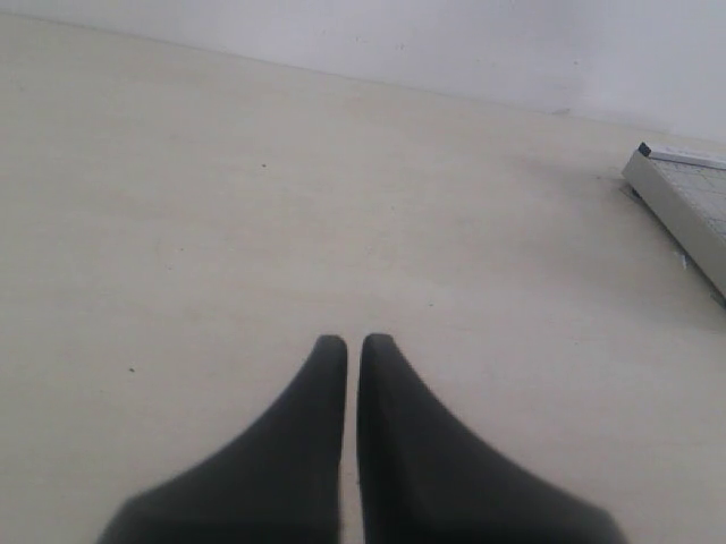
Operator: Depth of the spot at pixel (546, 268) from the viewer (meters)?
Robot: 0.434 meters
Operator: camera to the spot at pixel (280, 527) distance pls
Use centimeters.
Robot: 5.1 centimeters
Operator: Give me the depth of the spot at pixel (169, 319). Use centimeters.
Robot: 31.8 centimeters
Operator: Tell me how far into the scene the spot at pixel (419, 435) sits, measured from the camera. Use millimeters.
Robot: 76 millimeters
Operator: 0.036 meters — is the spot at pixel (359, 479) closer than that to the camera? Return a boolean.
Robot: false
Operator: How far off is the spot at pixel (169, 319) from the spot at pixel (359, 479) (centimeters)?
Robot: 27.7 centimeters
